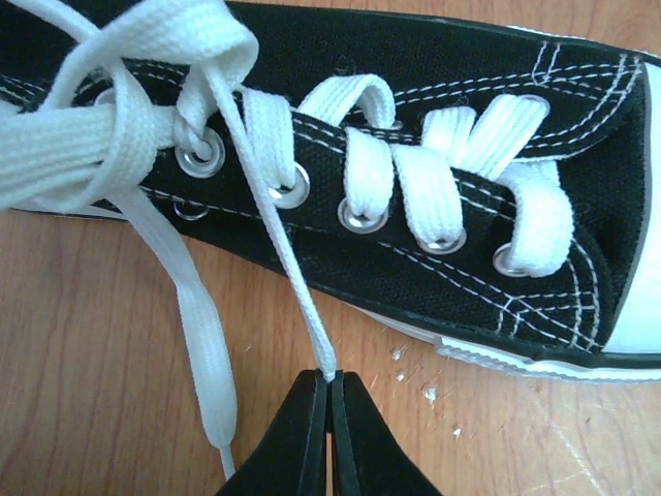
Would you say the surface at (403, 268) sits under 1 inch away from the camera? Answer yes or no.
no
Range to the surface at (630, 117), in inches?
3.3 inches
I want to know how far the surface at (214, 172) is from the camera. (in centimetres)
7.6 centimetres
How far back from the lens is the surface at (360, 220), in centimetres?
7.8 centimetres
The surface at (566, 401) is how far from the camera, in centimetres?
11.6 centimetres
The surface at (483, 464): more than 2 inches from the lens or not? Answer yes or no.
yes
